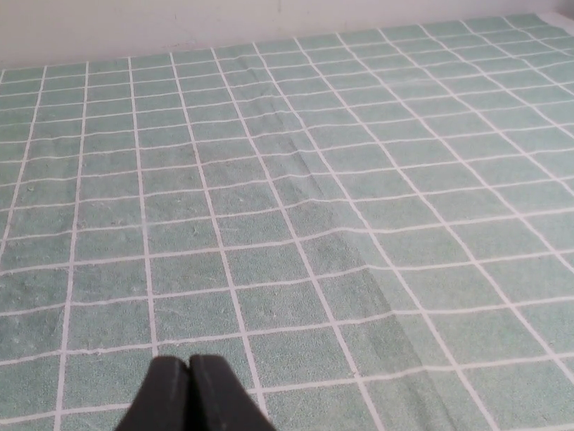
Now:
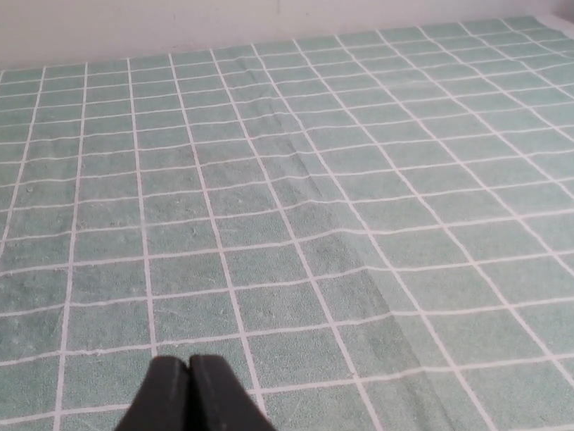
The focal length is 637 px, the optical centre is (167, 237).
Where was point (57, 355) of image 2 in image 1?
[57, 354]
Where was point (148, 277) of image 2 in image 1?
[149, 276]
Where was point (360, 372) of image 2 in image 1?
[361, 371]
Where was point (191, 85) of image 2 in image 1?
[192, 84]
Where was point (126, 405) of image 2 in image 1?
[126, 405]
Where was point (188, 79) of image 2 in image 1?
[189, 78]
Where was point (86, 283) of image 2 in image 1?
[87, 282]
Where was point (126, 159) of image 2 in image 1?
[127, 158]
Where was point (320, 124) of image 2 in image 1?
[321, 122]
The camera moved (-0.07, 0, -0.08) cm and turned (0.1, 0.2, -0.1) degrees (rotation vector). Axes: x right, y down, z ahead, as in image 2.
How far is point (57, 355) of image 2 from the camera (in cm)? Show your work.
In image 1: (57, 354)
Lens distortion: small
Without the rotation = (57, 354) rotated by (-0.1, -0.2, 0.1) degrees = (54, 355)
Shift in x = 54 − 57 = -3 px, too small to triangulate
Estimated depth ≈ 34.0 cm
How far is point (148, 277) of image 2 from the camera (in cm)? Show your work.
In image 1: (149, 276)
Lens distortion: small
Without the rotation = (149, 276) rotated by (-0.1, -0.2, 0.1) degrees = (147, 277)
Shift in x = 147 − 148 = -1 px, too small to triangulate
Estimated depth ≈ 39.0 cm
